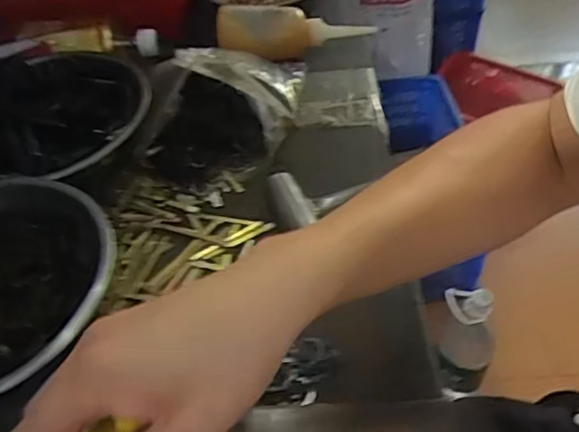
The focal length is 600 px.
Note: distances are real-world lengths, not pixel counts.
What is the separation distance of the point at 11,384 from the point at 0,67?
1.211 feet

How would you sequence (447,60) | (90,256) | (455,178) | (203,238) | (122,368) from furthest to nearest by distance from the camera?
(447,60) > (203,238) > (90,256) > (455,178) > (122,368)

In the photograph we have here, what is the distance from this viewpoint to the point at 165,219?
0.53 meters

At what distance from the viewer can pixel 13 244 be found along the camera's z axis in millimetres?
474

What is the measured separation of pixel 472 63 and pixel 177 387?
1722 millimetres

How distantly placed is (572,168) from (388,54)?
118.6cm

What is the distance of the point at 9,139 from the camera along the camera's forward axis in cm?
56.1

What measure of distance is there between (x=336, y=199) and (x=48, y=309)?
0.24m

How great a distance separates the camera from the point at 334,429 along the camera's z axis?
375 millimetres

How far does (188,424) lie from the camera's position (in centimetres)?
26.7

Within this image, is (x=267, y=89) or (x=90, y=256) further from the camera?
(x=267, y=89)

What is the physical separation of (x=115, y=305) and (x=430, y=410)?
25.1 centimetres

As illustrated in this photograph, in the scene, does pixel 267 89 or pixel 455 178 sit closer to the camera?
pixel 455 178

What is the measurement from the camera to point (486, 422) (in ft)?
1.65

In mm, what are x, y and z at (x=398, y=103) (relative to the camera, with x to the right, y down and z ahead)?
(270, -280, 1486)

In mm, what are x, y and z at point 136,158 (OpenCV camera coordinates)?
(-140, -53, 550)

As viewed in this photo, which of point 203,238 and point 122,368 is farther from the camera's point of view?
point 203,238

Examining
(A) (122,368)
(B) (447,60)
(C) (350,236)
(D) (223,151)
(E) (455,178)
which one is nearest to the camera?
(A) (122,368)

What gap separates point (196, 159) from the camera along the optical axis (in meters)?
0.56

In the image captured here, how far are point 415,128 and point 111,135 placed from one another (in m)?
1.10

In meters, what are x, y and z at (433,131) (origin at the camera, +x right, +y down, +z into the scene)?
(0.379, -0.224, 1.578)

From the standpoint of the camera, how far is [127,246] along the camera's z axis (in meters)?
0.51

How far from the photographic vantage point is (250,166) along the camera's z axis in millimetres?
572
